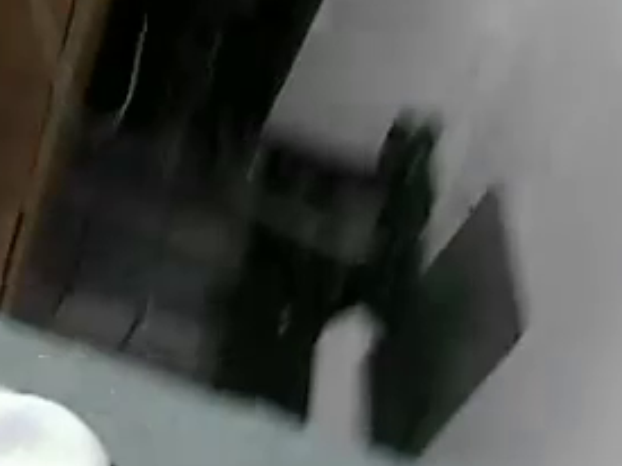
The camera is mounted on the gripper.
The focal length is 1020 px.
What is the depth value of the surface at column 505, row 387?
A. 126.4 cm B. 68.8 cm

A

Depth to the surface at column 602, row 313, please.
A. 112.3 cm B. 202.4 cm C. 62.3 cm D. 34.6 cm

A

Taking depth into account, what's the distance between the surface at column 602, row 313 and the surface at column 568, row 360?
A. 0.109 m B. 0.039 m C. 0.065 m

C

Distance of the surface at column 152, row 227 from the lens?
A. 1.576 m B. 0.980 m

A

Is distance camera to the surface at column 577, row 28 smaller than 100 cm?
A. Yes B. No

B

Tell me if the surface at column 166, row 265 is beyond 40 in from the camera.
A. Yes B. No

A

